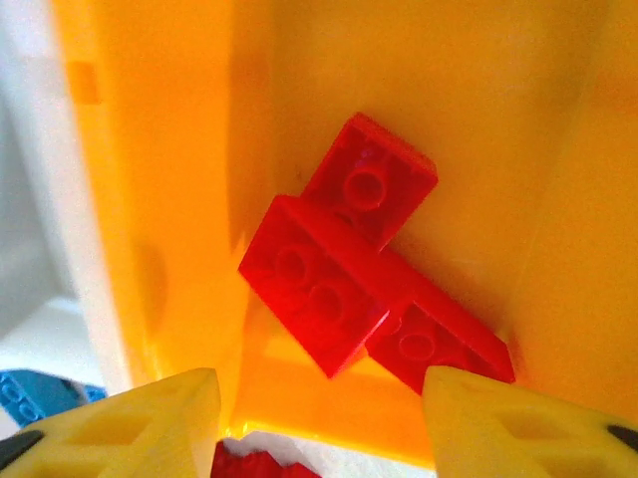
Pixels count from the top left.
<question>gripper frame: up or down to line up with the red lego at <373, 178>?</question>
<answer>up</answer>
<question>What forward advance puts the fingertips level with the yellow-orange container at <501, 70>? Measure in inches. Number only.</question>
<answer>2.4</answer>
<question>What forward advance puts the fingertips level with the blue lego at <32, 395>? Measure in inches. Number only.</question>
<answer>3.8</answer>
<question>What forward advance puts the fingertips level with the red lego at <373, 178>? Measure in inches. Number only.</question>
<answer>1.7</answer>
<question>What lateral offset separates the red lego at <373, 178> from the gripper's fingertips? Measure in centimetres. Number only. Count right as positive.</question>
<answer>1.6</answer>
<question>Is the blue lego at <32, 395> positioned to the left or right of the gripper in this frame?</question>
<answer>left</answer>
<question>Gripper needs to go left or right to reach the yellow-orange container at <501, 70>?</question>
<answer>right</answer>
